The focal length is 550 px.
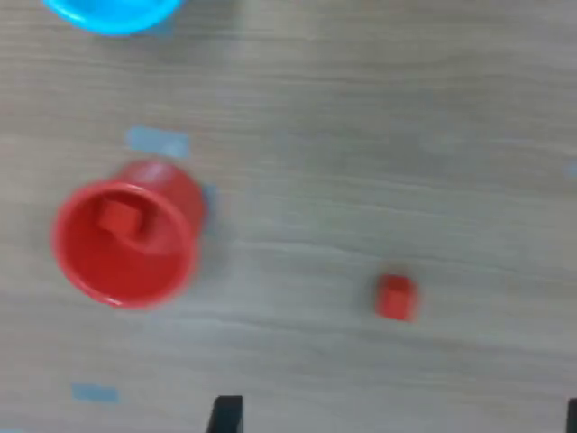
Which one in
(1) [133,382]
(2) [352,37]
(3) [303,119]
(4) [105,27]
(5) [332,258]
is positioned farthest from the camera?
(1) [133,382]

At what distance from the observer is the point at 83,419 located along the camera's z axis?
1.738ft

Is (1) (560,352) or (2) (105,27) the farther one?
(1) (560,352)

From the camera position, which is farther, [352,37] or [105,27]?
[352,37]

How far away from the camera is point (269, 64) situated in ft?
1.235

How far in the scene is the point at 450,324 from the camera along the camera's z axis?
0.459m

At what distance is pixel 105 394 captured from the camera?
516 mm

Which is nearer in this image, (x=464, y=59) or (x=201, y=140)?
(x=464, y=59)

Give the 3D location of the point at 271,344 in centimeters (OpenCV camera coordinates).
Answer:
(-1.4, 11.0, 47.9)

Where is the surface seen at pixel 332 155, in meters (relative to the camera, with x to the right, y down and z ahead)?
(0.033, -0.046, 0.402)

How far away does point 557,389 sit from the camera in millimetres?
479

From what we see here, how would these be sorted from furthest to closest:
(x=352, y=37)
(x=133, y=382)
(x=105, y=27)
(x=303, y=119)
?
(x=133, y=382) → (x=303, y=119) → (x=352, y=37) → (x=105, y=27)

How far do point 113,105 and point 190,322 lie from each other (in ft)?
0.630

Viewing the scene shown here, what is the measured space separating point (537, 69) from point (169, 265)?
28.8 centimetres

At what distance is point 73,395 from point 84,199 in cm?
24.8

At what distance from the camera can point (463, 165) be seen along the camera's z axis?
0.399 metres

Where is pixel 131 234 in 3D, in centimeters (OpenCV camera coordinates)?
(-11.6, 1.2, 41.0)

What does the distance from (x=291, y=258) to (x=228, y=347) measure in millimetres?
107

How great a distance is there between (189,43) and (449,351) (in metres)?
0.322

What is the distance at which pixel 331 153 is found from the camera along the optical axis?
0.402 m

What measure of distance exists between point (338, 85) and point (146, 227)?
0.181 m

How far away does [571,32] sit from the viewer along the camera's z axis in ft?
1.164

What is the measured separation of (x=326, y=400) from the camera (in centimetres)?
50.1
